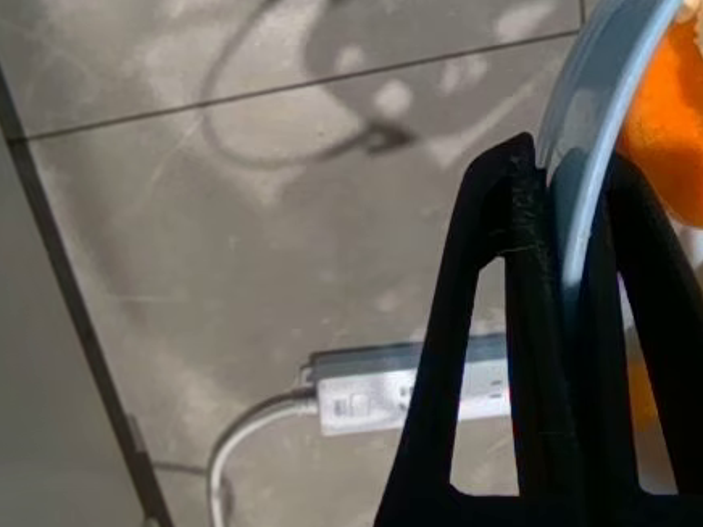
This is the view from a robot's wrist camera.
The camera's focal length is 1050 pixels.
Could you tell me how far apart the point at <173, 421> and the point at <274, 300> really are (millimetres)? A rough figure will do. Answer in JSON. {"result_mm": 129}
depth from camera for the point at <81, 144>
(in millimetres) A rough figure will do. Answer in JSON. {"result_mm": 696}
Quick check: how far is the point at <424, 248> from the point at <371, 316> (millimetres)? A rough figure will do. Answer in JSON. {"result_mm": 66}
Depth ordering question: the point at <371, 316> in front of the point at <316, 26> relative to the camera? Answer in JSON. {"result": false}
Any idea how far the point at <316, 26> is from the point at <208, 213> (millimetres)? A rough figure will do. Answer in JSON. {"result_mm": 151}
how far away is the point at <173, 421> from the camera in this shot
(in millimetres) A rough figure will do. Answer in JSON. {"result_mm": 814}
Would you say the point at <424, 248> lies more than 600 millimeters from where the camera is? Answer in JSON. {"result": true}
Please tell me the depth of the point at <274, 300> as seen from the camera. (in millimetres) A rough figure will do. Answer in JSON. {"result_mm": 772}
